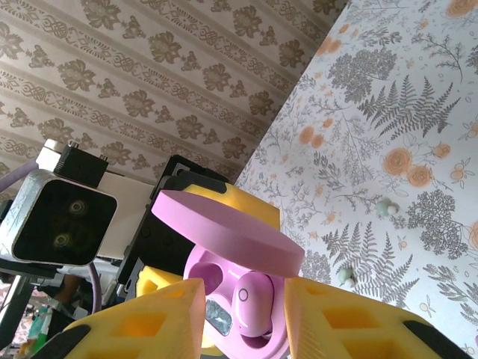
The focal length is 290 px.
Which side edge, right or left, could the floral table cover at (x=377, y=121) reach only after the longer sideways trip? left
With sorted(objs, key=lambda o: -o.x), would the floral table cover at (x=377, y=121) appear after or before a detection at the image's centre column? before
